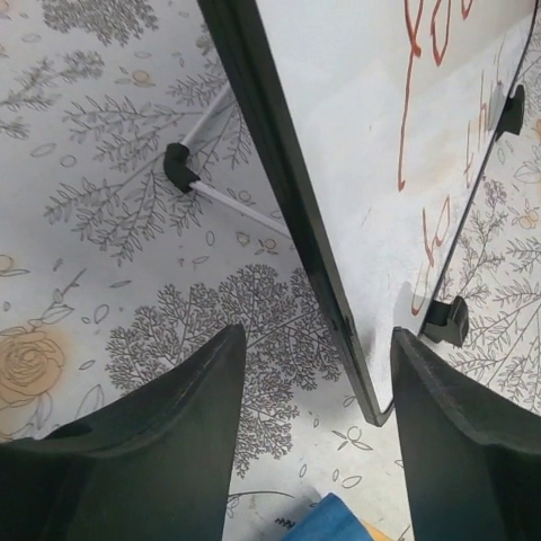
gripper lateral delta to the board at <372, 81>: 1.2 centimeters right
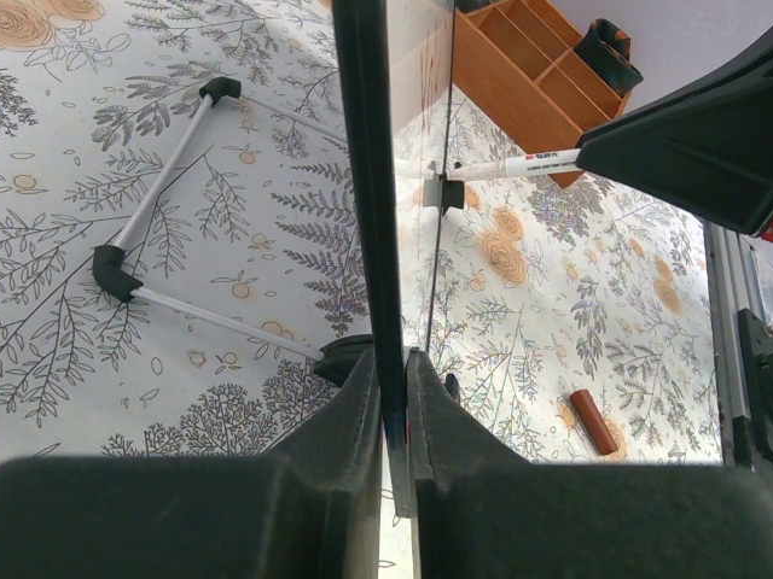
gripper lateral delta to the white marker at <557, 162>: 7.5 centimeters right
